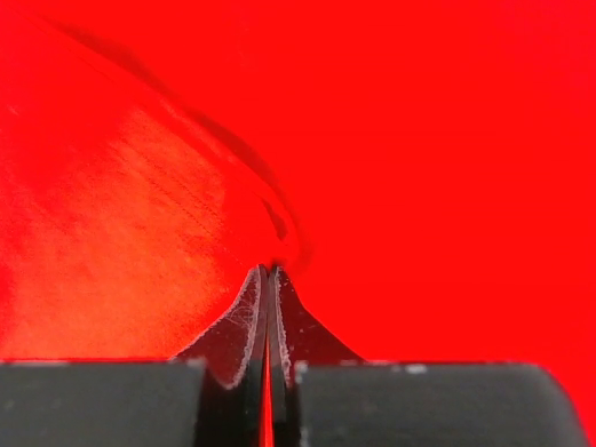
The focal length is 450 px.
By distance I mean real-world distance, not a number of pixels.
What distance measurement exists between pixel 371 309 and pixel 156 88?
0.409ft

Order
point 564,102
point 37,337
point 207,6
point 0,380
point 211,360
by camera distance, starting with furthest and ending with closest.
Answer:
point 37,337 > point 207,6 > point 564,102 > point 211,360 > point 0,380

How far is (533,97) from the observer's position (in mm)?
155

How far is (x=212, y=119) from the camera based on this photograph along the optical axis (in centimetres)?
17.9

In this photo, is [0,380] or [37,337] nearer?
[0,380]

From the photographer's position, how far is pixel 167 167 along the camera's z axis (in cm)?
17.9

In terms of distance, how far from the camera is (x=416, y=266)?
168mm

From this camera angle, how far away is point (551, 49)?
152 millimetres

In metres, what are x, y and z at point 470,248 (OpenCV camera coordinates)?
(0.062, 0.009, 0.163)

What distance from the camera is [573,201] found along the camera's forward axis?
6.10 inches

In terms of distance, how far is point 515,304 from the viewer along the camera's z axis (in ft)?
0.531

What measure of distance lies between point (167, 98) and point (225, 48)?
0.104ft

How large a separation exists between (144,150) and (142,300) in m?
0.064

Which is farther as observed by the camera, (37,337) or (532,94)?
(37,337)

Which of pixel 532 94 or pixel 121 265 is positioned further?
pixel 121 265

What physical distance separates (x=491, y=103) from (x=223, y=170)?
100mm

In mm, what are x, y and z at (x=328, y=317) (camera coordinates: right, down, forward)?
(12, 37, 176)

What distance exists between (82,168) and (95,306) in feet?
0.202

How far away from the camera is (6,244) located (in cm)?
19.9

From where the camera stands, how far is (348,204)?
6.74 inches

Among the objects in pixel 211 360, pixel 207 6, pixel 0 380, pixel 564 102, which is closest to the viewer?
pixel 0 380

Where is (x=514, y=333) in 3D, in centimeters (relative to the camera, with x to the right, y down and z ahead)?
(7.7, 3.9, 16.3)

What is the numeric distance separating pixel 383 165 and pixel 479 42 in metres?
0.053
